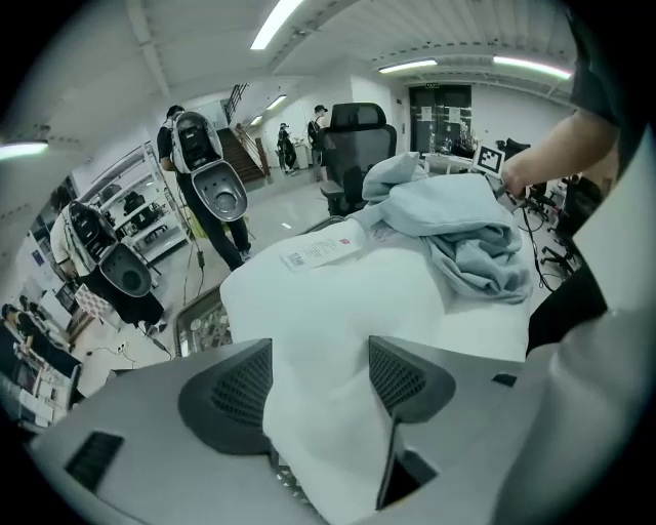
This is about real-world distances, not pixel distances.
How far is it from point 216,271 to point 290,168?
4.076m

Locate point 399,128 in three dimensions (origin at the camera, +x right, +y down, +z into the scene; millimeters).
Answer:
(2209, -3966, 3449)

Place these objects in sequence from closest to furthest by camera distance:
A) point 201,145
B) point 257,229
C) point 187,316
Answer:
point 187,316
point 201,145
point 257,229

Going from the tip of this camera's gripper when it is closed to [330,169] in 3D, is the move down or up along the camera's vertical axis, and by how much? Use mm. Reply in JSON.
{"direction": "up", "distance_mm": 640}

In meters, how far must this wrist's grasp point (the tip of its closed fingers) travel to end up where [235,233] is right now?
1.670

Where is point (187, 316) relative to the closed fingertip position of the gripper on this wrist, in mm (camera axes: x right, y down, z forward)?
(-371, 89, 206)

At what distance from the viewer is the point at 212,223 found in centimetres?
107.7

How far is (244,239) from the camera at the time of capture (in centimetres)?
154.6

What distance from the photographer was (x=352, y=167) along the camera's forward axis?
892 millimetres

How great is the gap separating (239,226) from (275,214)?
109.5cm

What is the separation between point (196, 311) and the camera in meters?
0.330

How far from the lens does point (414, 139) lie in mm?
3784

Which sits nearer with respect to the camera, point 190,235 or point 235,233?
point 235,233

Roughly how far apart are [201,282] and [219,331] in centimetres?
165.4

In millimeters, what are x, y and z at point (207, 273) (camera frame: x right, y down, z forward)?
(-1387, 128, 1576)

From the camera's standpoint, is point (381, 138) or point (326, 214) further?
point (326, 214)

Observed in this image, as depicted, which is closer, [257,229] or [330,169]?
[330,169]

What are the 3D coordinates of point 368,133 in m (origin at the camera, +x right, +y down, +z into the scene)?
(0.277, -0.813, 0.788)

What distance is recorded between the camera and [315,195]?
2857 millimetres

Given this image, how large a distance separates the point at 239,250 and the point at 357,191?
1.372 meters

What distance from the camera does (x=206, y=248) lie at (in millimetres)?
2011

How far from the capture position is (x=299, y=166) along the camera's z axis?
4.315 metres

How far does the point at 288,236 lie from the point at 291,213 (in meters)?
0.676

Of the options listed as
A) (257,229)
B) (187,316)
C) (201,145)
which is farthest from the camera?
(257,229)

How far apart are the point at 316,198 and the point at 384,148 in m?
2.019

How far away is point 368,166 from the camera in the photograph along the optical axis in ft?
2.946

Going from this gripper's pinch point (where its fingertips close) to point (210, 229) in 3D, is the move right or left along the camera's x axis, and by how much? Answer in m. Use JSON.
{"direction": "left", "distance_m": 0.943}
